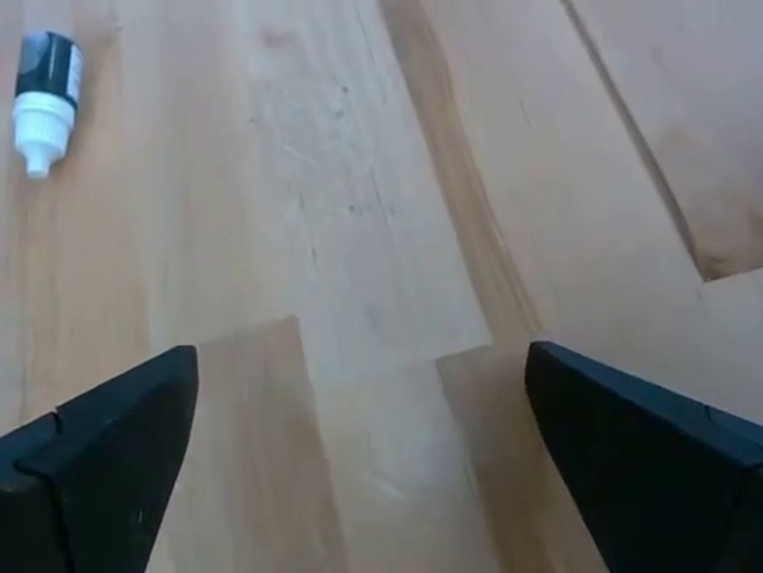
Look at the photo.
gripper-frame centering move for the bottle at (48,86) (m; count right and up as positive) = (-0.10, 0.06)
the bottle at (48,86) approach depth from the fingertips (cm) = 8
